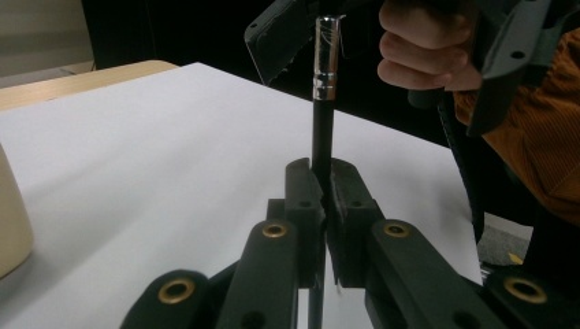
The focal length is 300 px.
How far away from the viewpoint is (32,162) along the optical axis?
25.6 cm

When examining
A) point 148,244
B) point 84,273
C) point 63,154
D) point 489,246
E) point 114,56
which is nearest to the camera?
point 84,273

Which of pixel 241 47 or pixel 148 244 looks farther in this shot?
pixel 241 47

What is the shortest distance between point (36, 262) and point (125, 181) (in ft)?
0.297

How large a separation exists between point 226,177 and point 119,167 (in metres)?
0.098

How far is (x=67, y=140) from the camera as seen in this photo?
29.1 centimetres

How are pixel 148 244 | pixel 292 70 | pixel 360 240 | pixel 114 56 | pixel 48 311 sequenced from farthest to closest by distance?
pixel 114 56 → pixel 292 70 → pixel 148 244 → pixel 48 311 → pixel 360 240

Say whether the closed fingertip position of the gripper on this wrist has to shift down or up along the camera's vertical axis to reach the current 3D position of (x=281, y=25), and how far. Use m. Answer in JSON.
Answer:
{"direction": "up", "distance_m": 0.070}

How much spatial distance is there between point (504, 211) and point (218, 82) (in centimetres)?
150.5

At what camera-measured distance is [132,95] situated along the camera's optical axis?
40.2 cm

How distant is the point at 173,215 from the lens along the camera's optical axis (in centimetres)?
24.1

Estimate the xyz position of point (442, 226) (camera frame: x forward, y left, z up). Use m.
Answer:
(0.302, -0.157, -0.064)

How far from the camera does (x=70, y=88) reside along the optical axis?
0.422m

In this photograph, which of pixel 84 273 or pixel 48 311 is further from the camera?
pixel 84 273

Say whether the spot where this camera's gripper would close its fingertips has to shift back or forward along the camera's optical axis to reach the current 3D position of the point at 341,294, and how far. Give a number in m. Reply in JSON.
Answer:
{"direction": "forward", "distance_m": 0.098}

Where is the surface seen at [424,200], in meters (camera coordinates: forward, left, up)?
(0.335, -0.153, -0.042)

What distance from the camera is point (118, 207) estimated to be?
0.236 m

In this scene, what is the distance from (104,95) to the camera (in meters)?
0.385

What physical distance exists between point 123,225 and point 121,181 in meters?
0.055

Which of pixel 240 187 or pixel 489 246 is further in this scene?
pixel 489 246

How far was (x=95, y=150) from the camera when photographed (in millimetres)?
289

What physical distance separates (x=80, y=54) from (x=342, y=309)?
1774 mm

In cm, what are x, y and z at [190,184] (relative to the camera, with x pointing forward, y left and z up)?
(27.7, 9.2, -1.9)

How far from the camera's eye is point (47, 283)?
0.579 ft

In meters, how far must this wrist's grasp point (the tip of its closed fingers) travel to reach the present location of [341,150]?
0.289

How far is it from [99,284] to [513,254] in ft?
5.301

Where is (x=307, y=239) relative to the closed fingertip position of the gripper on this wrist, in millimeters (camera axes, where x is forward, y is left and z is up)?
(-37, 6, -12)
